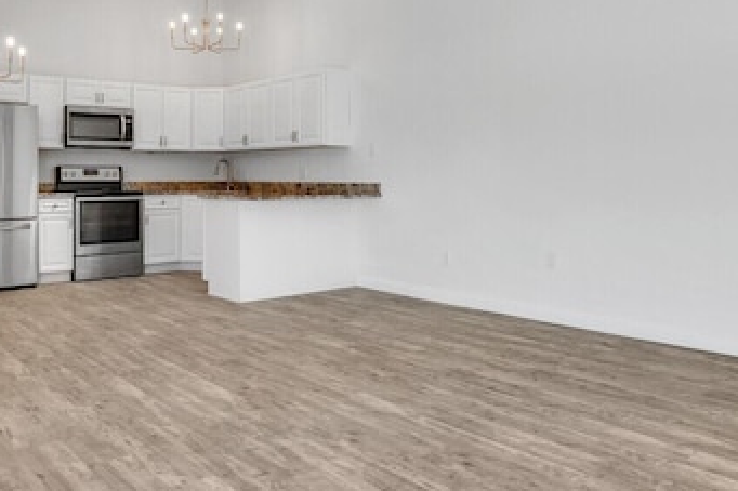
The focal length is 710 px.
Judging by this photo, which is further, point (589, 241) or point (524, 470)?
point (589, 241)

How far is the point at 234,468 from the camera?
2.68 m

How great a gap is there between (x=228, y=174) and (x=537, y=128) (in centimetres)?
454

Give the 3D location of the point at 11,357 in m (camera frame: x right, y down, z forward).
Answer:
(-2.15, 0.67, 4.16)

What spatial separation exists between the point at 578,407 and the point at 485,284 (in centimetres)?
247

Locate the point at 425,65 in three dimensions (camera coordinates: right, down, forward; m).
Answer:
(0.48, -1.59, 6.24)

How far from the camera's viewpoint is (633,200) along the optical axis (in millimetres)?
4973

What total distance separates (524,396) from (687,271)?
1754 millimetres

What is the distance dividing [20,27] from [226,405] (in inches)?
226

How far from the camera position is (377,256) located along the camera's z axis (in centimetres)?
683

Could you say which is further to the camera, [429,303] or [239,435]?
[429,303]

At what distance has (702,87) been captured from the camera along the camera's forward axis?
456cm

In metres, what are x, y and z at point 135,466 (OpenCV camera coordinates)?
(-0.87, 0.81, 2.66)

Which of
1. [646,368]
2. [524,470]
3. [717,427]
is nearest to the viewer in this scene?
[524,470]

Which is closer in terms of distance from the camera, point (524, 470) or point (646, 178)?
point (524, 470)

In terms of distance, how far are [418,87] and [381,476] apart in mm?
4296

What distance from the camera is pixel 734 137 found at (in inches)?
175

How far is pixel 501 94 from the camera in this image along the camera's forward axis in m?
5.67

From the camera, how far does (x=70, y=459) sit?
270cm

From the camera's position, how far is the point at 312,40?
741cm

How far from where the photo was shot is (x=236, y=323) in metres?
5.23

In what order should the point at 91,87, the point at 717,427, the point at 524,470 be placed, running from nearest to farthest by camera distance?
the point at 524,470, the point at 717,427, the point at 91,87

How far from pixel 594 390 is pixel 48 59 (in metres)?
6.45
